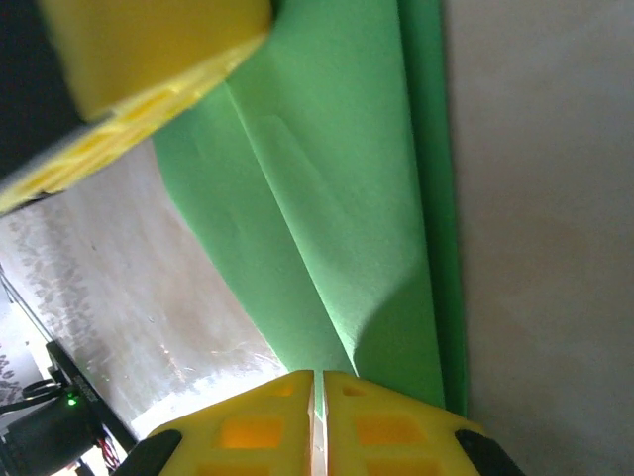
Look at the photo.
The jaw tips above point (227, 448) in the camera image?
Yes.
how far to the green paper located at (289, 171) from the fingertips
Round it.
From the fingertips, the distance to the green paper located at (289, 171) comes to 5 cm.
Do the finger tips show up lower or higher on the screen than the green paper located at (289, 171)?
The finger tips are lower in the shot.
